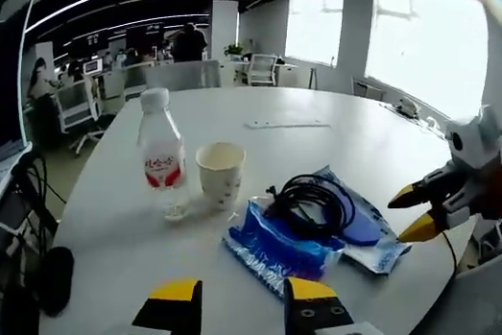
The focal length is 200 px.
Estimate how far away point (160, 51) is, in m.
2.50
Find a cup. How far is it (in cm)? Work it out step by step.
Pixel: (219, 159)
Edges: (220, 142), (220, 208)
Size in the image = 208 − 142 = 66 px
Actual size ≈ 9.8 cm
Distance from the camera = focal length × actual size / size in the image = 200 × 9.8 / 66 = 29.7 cm
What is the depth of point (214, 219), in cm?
28.5
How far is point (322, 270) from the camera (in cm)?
19.2
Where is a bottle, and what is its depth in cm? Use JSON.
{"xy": [161, 141], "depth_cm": 20.3}
